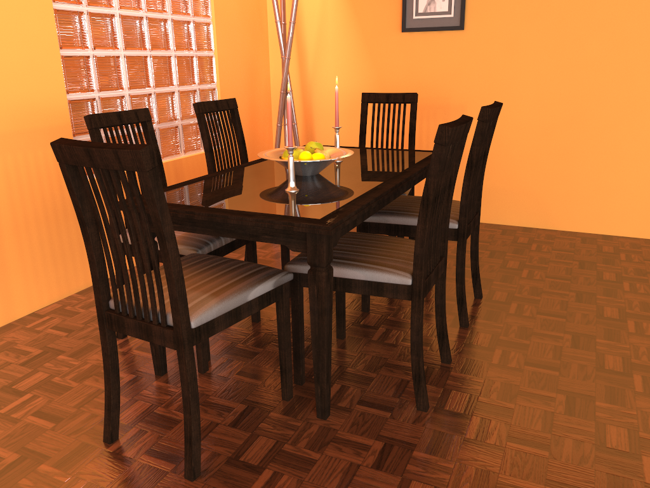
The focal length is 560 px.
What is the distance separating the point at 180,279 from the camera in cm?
124

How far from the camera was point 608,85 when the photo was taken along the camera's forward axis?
2950 millimetres

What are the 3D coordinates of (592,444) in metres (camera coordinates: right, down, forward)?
(0.69, 0.52, 1.45)

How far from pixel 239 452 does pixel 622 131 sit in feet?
8.60

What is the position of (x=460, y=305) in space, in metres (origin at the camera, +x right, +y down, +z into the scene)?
(0.50, 0.23, 2.08)

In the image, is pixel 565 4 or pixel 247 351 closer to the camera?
pixel 247 351

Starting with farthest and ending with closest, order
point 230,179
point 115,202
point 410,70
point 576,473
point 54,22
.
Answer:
point 410,70, point 54,22, point 230,179, point 576,473, point 115,202

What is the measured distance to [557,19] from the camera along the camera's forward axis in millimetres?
2961

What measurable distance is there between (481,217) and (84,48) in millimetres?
2331

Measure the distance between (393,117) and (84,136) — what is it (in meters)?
1.43

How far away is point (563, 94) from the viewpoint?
3.05m

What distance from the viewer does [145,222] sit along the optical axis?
47.5 inches

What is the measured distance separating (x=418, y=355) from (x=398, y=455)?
10.8 inches

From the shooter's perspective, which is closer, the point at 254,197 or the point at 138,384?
the point at 254,197

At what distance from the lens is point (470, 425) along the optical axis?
154 centimetres

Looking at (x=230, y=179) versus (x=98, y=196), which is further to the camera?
(x=230, y=179)

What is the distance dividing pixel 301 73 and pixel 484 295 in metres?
2.02

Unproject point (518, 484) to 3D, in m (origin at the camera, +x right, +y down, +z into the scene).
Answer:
(0.45, 0.56, 1.32)

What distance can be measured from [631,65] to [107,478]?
2.98m

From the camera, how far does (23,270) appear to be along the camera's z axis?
223 centimetres

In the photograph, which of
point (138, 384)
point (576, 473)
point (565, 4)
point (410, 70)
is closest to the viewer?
point (576, 473)

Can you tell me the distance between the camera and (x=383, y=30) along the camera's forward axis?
132 inches

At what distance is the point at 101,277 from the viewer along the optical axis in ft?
4.48
